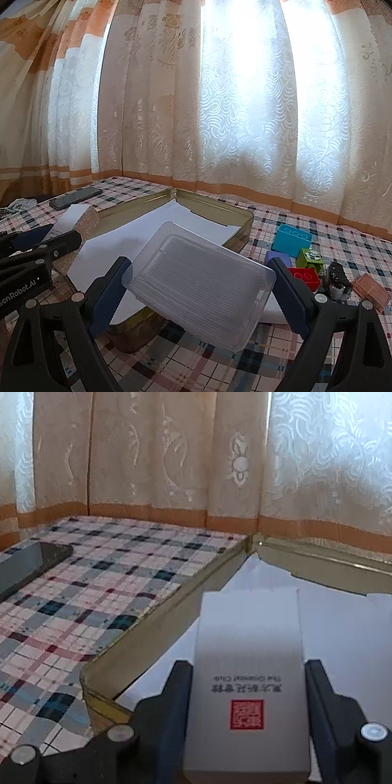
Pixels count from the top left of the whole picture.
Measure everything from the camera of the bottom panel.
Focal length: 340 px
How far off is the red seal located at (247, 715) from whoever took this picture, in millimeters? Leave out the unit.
101
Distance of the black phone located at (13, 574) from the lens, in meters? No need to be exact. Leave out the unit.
0.36
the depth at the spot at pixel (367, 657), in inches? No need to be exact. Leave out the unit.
10
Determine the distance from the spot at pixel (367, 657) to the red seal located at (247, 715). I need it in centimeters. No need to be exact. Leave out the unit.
19
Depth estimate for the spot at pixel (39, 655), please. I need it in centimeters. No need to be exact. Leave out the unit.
25
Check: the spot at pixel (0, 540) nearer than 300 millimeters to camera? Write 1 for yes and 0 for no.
0
